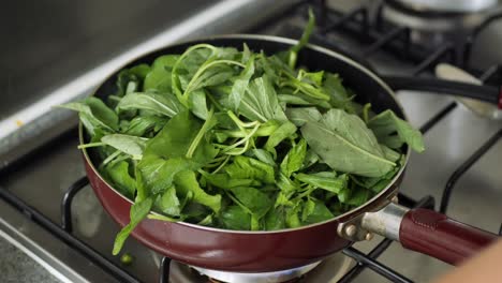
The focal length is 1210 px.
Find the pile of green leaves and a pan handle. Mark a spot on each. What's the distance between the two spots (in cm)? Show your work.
Pile of green leaves: pixel (239, 139), depth: about 93.6 cm
Pan handle: pixel (428, 233), depth: about 87.9 cm
Difference in the image plane: about 15.3 cm
Depth difference = 93.6 - 87.9 = 5.7 cm
Distance = sqrt(difference in the image plane^2 + depth difference^2) = sqrt(15.3^2 + 5.7^2) = 16.3 cm
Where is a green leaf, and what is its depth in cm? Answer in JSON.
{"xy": [347, 145], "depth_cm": 93.8}
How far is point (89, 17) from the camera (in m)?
1.179
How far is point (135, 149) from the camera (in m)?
0.928
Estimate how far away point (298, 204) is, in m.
0.912
